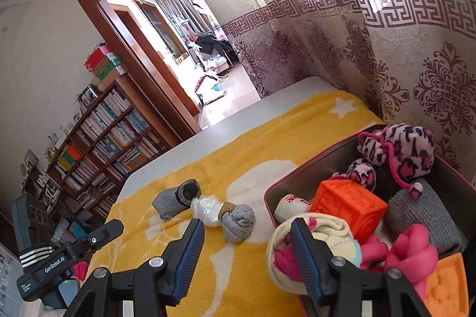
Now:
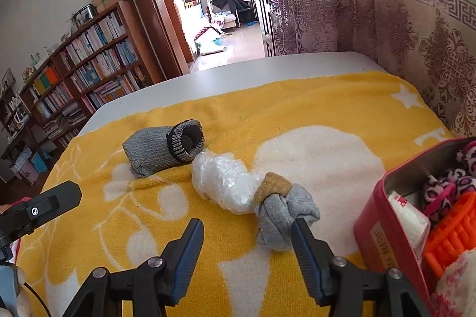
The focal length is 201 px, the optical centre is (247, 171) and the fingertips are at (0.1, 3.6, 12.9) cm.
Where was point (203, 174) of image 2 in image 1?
[196, 210]
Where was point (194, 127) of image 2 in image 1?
[190, 185]
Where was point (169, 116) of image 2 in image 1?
[179, 178]
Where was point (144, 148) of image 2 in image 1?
[165, 203]
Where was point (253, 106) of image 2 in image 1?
[228, 158]
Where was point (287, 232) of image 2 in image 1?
[234, 230]
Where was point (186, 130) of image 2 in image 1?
[185, 187]
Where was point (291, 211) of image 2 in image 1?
[233, 218]
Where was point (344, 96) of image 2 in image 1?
[287, 130]
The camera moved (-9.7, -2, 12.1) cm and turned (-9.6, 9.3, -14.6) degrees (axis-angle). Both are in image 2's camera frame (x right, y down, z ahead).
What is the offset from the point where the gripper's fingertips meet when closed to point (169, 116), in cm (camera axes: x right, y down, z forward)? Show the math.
In image 1: (179, 178)
Lens distortion: too large to triangulate
Depth ≈ 31.1 cm
Right of the camera ≈ -13.0 cm
Down from the camera ≈ -9.2 cm
From the fingertips = (right, down, depth) − fingertips = (-13.0, -9.2, 31.1) − (0.1, 3.6, 12.9) = (-13.1, -12.8, 18.2) cm
Between the fingers? no
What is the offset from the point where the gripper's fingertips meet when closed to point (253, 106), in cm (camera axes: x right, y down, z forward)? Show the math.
In image 1: (228, 158)
Lens distortion: small
Without the rotation = (228, 158) rotated by (9.6, -9.3, 14.6) degrees = (202, 114)
Shift in x = 202 − 253 = -51 px
Pixels from centre = 202 − 247 = -45 px
Depth = (focal length × move right − pixels from centre × move ahead) ÷ shift = (201 × (-9.7) − (-45) × 12.1) ÷ (-51) = (-1949.7 − (-544.5)) ÷ (-51) = -1405.2 ÷ (-51) = 27.6 cm
Right of the camera ≈ 0.9 cm
Down from the camera ≈ -9.2 cm
From the fingertips = (right, down, depth) − fingertips = (0.9, -9.2, 27.6) − (0.1, 3.6, 12.9) = (0.8, -12.8, 14.7) cm
Between the fingers? no
